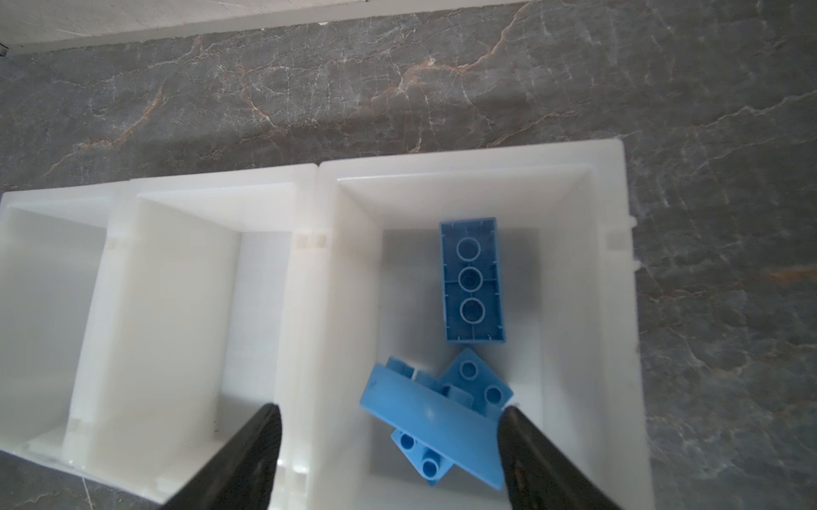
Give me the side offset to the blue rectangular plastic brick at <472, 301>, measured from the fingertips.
For the blue rectangular plastic brick at <472, 301>: 4.7 cm to the right.
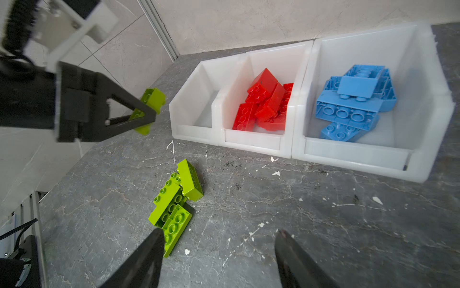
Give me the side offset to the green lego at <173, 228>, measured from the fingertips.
For the green lego at <173, 228>: 7.1 cm to the left.
